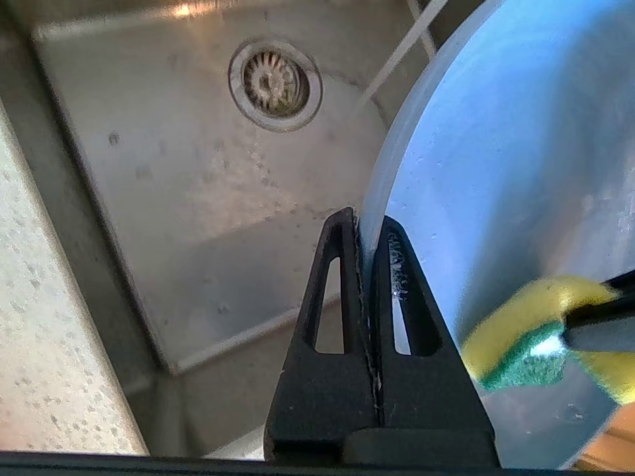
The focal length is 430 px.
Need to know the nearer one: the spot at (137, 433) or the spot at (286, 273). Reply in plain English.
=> The spot at (137, 433), it seems.
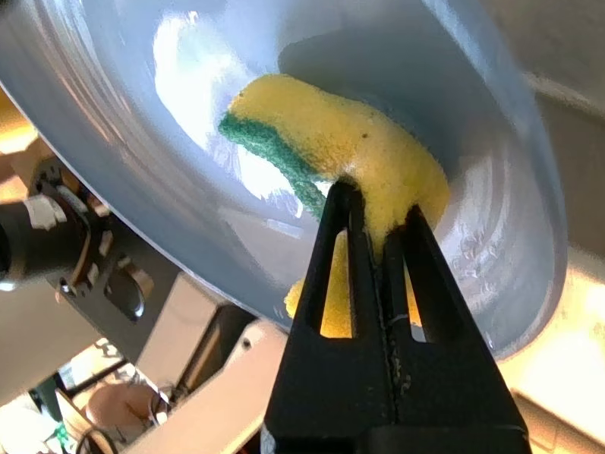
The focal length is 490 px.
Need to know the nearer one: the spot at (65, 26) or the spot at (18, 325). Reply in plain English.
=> The spot at (65, 26), it seems.
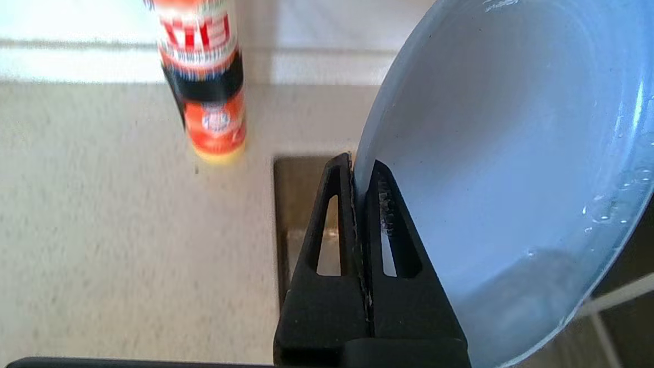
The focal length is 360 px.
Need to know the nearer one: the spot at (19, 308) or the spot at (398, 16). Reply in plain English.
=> The spot at (19, 308), it seems.
